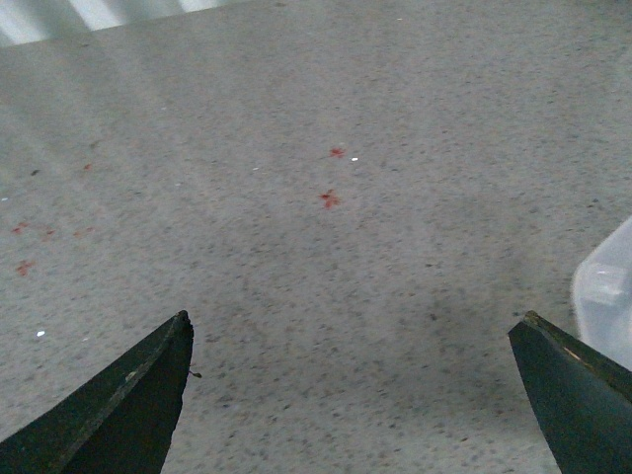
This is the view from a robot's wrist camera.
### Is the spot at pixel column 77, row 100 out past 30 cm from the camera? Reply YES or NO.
YES.

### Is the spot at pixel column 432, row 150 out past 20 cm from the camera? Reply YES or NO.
YES.

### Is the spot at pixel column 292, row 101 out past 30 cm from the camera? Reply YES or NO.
YES.

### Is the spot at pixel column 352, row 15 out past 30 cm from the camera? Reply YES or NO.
YES.

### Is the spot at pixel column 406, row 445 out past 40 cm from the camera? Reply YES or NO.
NO.

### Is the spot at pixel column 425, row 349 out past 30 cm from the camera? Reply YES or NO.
NO.

